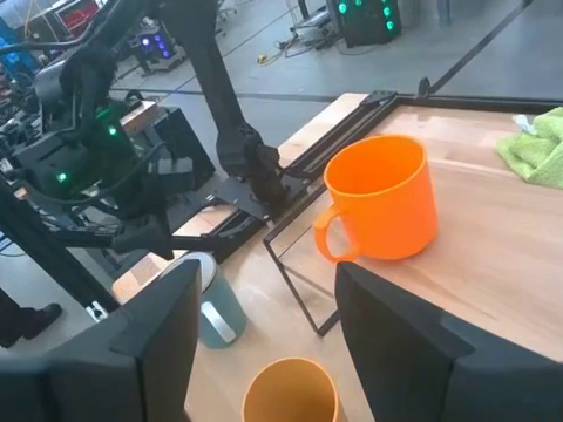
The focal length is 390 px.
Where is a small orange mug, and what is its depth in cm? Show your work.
Position in the image: (377, 175)
Opposite edges: (372, 138), (376, 258)
Span in pixels = sqrt((376 - 372)^2 + (258 - 138)^2) = 120 px
Real span: about 11.2 cm
Depth = focal length * real span / span in pixels = 390 * 11.2 / 120 = 36.4 cm
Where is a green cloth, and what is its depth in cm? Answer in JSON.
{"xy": [562, 158], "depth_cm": 49.8}
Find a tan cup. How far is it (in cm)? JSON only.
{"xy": [291, 394], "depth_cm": 36.3}
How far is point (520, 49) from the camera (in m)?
2.388
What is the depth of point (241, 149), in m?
0.656
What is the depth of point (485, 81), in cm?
230.0
